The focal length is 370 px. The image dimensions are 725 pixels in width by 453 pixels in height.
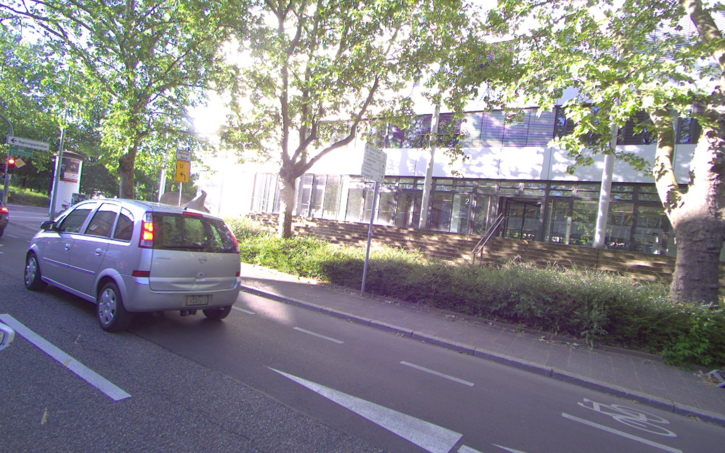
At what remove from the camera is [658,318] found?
6418 millimetres

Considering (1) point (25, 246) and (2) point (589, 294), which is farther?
(1) point (25, 246)

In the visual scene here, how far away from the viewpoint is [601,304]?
6.90 metres

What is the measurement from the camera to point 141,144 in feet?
61.6

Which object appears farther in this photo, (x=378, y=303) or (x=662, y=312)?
(x=378, y=303)

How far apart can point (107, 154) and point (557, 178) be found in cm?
2174

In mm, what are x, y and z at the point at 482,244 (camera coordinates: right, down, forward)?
(5065, 341, 15951)

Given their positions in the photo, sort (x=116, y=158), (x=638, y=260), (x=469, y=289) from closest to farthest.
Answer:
(x=469, y=289) → (x=638, y=260) → (x=116, y=158)

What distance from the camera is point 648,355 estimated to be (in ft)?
20.9

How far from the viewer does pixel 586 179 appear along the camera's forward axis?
59.7ft

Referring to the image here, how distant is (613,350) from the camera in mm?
6624

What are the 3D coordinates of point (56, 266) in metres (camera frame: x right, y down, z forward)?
(-4.44, 0.41, 5.36)

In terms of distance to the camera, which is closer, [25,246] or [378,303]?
[378,303]

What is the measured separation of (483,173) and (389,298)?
552 inches

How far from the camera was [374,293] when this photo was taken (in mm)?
9371

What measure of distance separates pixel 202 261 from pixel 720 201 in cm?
862

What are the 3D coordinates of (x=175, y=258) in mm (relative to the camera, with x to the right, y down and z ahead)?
(-2270, 250, 4476)

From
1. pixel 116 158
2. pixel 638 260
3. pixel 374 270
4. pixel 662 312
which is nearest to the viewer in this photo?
pixel 662 312

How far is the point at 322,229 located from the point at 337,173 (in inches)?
281

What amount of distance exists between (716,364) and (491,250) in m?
9.27

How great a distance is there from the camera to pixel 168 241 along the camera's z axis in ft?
14.7

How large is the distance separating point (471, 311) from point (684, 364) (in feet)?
11.7

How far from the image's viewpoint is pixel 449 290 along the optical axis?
853cm
